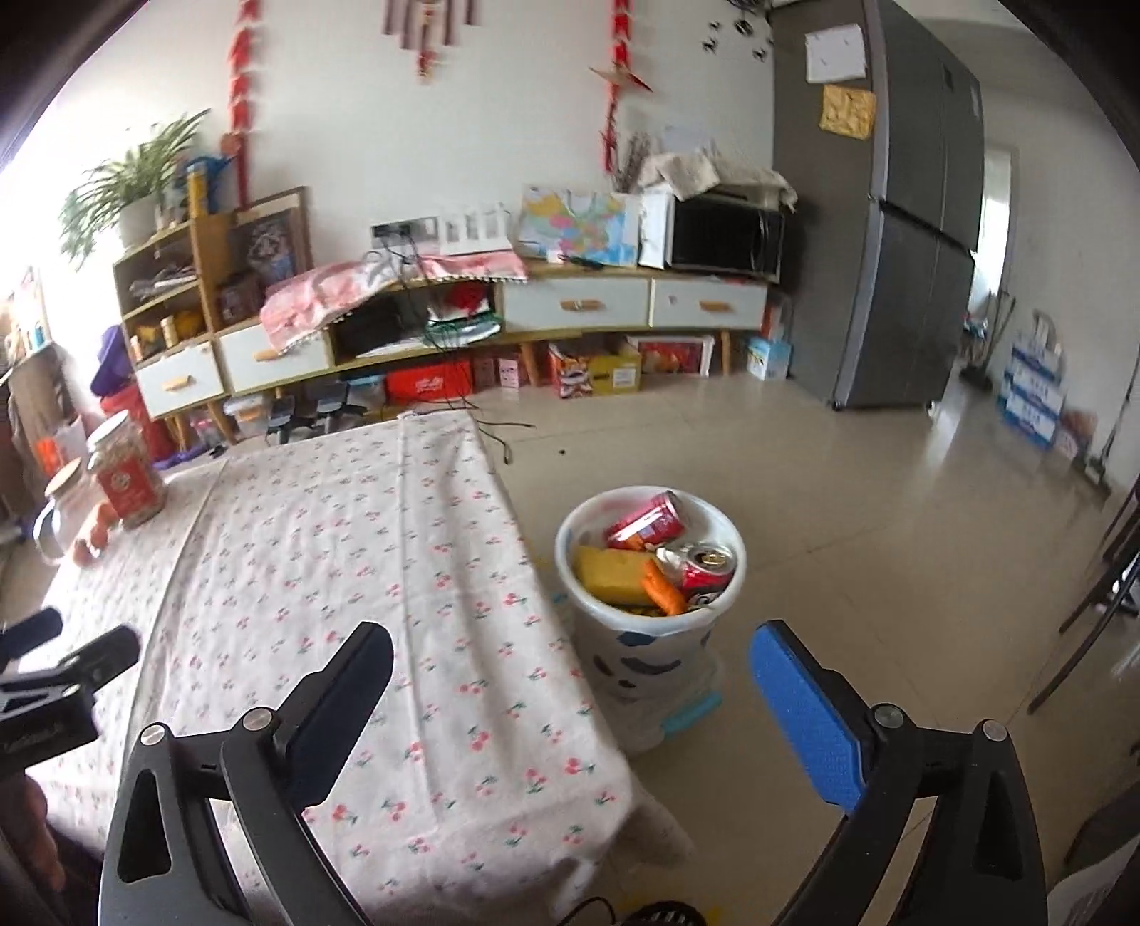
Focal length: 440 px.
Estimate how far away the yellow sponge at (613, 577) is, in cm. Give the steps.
Real size ≈ 6.4 cm
Edge pixels: (575, 573), (641, 580)
Size in pixels = √((641 - 575)² + (580 - 573)²) = 66 px
Distance = focal length · real size / size in pixels = 440 · 6.4 / 66 = 42.7 cm
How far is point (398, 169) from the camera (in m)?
1.05
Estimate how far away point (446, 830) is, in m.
0.20
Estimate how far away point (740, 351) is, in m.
1.61
